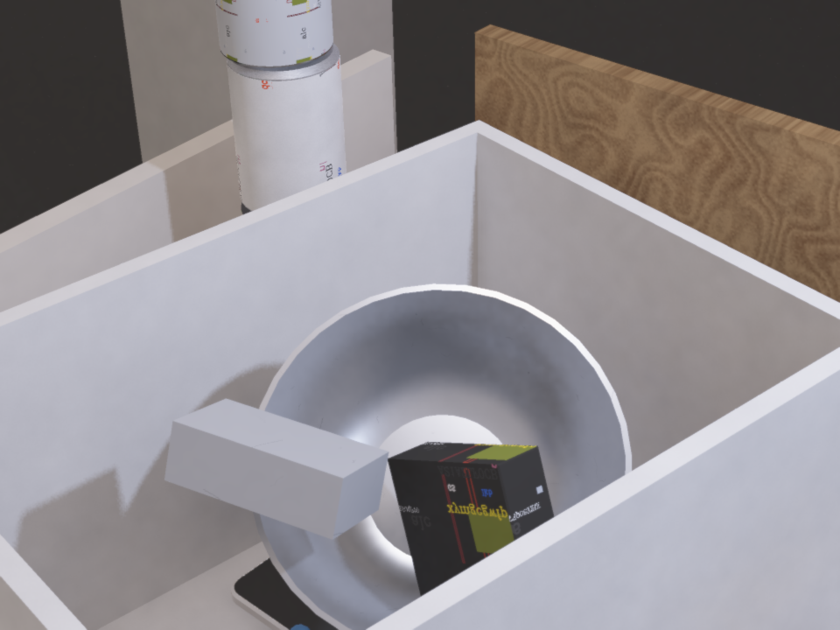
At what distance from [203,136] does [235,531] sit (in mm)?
353

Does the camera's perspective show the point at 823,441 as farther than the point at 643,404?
No

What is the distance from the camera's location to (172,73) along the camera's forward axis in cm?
204.1

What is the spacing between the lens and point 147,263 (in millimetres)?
807

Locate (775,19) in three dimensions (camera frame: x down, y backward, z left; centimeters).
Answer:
(-64.9, -344.7, -78.1)

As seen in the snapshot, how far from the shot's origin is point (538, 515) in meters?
0.726

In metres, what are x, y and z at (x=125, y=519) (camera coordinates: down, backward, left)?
(0.113, -0.870, 0.163)

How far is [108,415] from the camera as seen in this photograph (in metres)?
0.830

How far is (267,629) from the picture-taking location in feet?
2.916

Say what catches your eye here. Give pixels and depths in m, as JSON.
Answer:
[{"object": "can", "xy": [287, 129], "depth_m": 1.016}]

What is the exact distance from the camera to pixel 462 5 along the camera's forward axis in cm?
355.3

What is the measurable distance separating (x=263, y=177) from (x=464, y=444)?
338mm

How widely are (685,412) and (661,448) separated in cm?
3.7

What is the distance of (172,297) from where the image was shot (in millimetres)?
824

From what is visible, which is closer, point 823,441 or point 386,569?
point 823,441

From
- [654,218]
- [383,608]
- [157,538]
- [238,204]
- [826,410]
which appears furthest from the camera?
[238,204]

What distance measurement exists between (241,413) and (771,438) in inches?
9.90

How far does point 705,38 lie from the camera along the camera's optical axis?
3.374 m
